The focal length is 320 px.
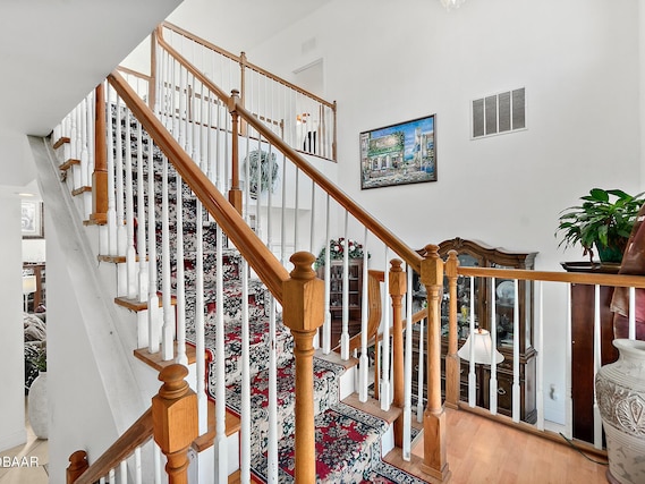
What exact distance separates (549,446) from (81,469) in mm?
2282

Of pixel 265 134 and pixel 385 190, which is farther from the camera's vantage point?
pixel 385 190

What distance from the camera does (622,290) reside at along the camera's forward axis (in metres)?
1.68

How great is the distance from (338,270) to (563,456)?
279 cm

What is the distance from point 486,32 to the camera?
3.60 metres

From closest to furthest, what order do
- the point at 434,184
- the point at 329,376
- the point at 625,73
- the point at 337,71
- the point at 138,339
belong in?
1. the point at 138,339
2. the point at 329,376
3. the point at 625,73
4. the point at 434,184
5. the point at 337,71

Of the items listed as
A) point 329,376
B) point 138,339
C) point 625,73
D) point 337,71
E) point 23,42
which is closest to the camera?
point 23,42

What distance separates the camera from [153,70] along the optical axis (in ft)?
10.2

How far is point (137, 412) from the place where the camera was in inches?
53.0

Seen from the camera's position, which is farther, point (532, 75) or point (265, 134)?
point (532, 75)

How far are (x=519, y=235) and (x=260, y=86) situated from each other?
3706mm

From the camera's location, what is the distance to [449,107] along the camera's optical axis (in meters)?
3.84

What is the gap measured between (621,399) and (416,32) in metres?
4.27

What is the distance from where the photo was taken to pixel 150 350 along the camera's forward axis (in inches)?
52.3

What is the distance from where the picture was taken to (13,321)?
118 inches

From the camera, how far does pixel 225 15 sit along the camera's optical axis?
17.9 ft

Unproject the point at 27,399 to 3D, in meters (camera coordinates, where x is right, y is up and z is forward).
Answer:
(-3.19, -1.70, 3.37)

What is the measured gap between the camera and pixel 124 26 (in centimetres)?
101

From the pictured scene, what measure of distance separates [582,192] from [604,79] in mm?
989

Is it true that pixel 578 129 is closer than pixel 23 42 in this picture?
No

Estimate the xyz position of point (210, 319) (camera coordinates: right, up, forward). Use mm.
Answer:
(-591, -404, 1676)

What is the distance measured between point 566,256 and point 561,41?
6.71 ft

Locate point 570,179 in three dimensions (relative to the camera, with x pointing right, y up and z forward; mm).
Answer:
(2317, 584, 3140)
